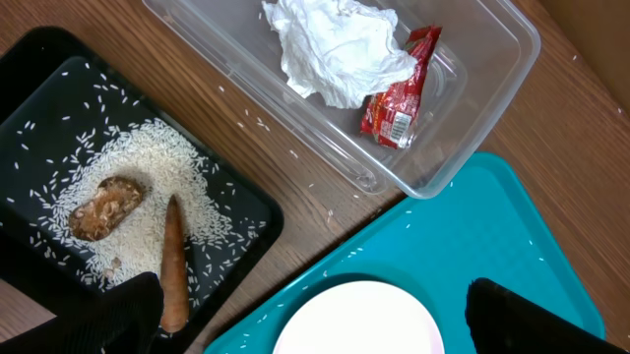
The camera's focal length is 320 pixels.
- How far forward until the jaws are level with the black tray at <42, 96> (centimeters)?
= 22
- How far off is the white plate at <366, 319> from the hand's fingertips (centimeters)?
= 28
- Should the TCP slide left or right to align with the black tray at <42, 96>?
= left
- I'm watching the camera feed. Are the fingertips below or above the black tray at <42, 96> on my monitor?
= below
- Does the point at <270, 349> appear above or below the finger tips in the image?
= below
